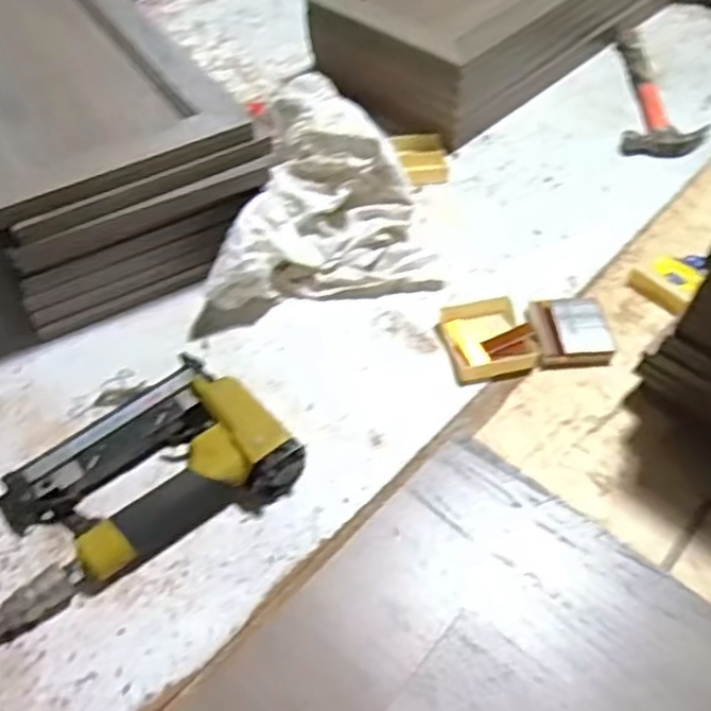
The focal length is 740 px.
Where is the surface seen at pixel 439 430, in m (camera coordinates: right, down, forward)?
(0.070, 0.062, 0.617)

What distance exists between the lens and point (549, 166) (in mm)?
830

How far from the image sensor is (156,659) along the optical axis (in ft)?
1.623

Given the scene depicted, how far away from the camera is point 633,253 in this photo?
750 mm

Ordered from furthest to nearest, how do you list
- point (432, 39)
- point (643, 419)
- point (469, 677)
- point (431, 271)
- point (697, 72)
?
1. point (697, 72)
2. point (432, 39)
3. point (431, 271)
4. point (643, 419)
5. point (469, 677)

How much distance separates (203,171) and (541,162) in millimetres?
390

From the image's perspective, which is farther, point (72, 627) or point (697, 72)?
point (697, 72)

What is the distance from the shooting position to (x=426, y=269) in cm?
71.9

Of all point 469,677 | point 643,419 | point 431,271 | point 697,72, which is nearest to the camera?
point 469,677

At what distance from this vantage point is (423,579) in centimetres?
52.6

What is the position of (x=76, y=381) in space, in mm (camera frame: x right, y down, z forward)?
(-241, 22, 642)

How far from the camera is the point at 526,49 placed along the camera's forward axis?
85.4 cm

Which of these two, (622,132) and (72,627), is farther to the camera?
(622,132)

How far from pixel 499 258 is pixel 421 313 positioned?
0.363 feet

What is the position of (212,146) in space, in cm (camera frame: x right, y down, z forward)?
(-12.5, -18.3, 65.3)

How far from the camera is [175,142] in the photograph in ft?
2.101

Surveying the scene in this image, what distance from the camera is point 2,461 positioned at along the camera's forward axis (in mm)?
592

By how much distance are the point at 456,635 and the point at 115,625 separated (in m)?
0.233

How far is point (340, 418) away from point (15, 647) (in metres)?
0.284

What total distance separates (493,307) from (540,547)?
0.759 ft

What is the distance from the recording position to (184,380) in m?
0.605

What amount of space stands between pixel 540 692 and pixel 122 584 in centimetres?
29.2

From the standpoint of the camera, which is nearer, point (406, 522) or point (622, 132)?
point (406, 522)
